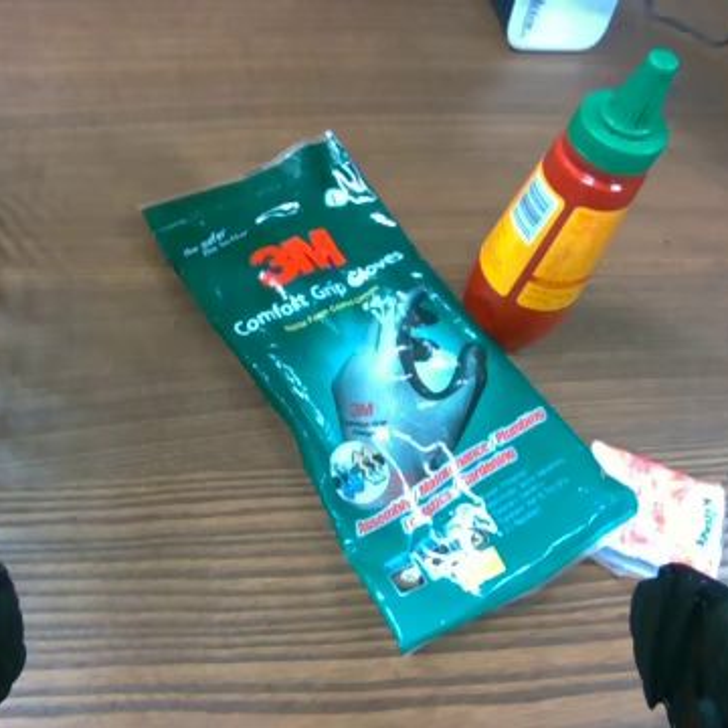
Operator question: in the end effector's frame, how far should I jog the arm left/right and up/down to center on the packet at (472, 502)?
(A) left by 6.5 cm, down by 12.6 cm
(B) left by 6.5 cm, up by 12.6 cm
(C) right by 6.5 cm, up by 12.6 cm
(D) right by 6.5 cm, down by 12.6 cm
D
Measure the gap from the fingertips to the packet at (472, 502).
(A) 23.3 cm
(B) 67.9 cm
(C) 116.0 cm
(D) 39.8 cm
A
